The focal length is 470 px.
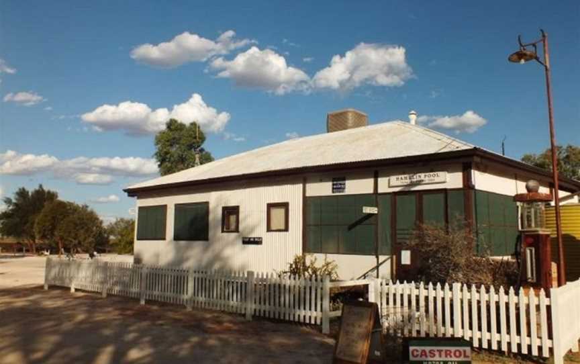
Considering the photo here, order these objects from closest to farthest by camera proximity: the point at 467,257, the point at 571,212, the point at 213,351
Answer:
the point at 213,351, the point at 467,257, the point at 571,212

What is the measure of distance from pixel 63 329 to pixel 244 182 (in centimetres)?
860

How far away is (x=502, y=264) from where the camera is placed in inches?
391

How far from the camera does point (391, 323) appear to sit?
8.28m

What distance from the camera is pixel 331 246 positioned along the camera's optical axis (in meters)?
13.9

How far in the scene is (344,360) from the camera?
607 centimetres

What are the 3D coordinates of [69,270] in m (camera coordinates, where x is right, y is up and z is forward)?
(-7.81, -3.13, 16.53)

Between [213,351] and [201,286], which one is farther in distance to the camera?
[201,286]

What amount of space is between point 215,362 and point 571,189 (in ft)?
53.4

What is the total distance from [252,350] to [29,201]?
6796 centimetres

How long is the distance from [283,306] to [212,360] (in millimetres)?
3398

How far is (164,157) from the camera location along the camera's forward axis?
49.8 m

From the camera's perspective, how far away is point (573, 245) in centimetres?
1422

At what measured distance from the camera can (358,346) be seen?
601 centimetres

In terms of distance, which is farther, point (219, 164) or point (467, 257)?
point (219, 164)

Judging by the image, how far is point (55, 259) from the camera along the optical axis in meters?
17.4

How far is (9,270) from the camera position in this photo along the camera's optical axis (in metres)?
28.1

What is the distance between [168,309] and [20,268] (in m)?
24.4

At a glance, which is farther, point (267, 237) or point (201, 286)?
point (267, 237)

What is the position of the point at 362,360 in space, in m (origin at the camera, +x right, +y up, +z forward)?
(0.91, -2.25, 5.90)

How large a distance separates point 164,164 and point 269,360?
44992 mm

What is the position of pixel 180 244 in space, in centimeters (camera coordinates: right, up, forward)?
(-441, -250, 1877)

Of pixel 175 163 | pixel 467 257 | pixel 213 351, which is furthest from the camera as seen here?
pixel 175 163
